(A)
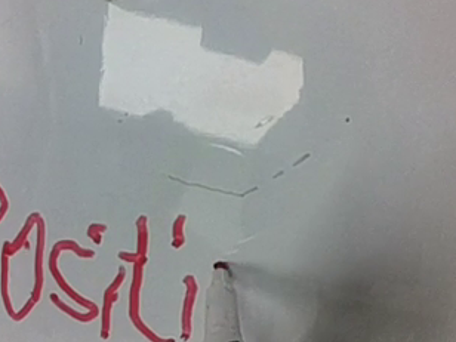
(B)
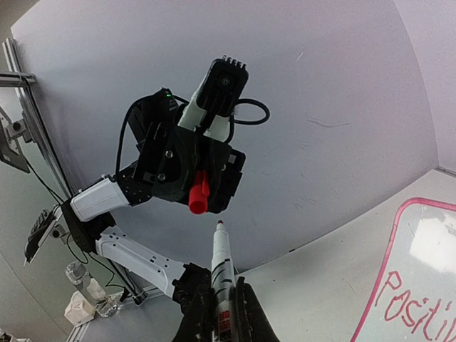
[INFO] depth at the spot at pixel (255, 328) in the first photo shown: 5.9in
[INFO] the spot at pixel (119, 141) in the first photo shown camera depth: 5.7in
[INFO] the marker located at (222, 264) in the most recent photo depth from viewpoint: 4.1in
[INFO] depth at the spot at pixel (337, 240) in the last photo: 22.5in
